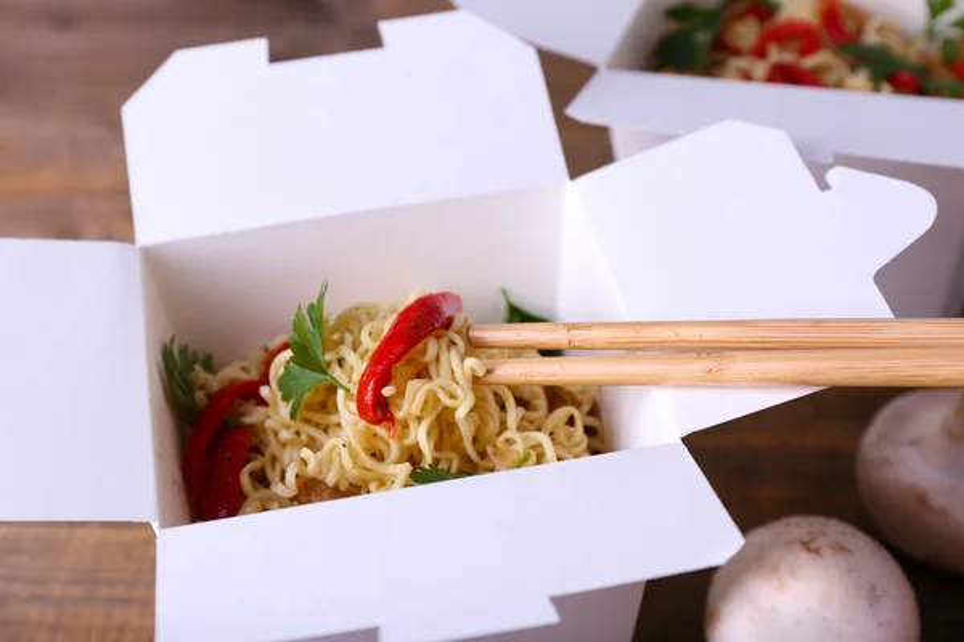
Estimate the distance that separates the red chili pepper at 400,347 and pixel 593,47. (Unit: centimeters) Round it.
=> ~13 cm.
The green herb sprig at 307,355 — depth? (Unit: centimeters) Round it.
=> ~37 cm.
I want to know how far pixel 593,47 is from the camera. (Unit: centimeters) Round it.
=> ~44 cm.
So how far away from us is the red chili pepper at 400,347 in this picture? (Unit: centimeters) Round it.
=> ~36 cm.
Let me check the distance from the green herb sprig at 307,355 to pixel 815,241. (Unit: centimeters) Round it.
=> ~13 cm.
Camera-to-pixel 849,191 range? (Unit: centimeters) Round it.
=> ~37 cm.
